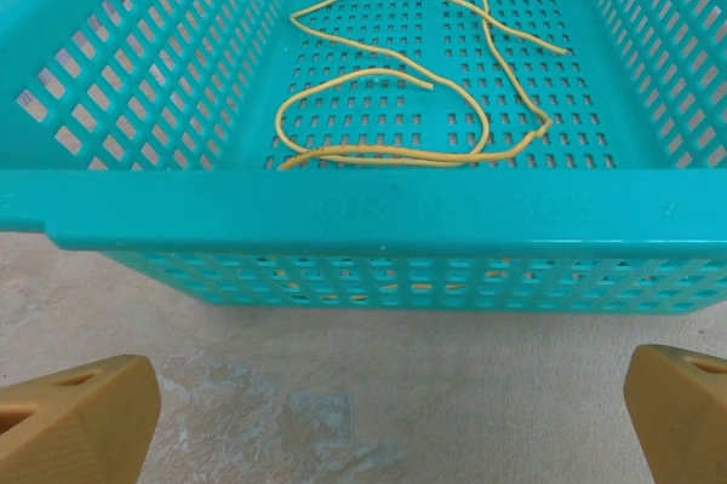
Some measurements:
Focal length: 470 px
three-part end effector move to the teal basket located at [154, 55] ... 93 mm to the left; 41 mm up; 123 mm forward
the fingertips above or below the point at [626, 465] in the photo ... above
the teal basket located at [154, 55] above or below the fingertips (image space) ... above
